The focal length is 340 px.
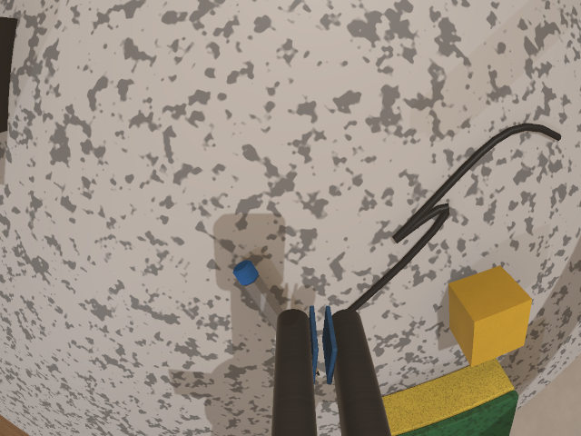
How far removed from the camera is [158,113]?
13.3 centimetres

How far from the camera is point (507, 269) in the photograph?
0.164 metres

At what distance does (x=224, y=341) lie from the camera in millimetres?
180

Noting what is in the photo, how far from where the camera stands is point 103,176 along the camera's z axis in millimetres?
143

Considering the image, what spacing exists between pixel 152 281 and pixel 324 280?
8.9 centimetres

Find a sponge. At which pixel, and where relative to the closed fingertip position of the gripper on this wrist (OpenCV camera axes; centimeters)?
(456, 404), offset (9.5, 8.5, 7.5)

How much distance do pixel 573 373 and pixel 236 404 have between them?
0.559 metres

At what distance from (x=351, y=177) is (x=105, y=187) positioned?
0.378ft

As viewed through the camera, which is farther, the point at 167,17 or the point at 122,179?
the point at 122,179

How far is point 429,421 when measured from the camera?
167mm

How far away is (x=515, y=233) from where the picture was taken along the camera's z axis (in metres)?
0.155

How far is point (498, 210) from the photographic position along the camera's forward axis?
0.150 m

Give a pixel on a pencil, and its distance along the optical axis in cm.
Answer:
[259,292], 15.5 cm

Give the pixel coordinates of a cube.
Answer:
(488,314)

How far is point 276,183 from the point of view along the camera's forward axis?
14.5 cm

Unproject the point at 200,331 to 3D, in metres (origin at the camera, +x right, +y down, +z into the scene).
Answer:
(-0.050, 0.063, 0.177)

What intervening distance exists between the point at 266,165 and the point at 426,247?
0.087 metres

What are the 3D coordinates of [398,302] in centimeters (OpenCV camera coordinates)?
(5.7, 4.5, 17.0)

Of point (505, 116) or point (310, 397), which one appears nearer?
point (310, 397)
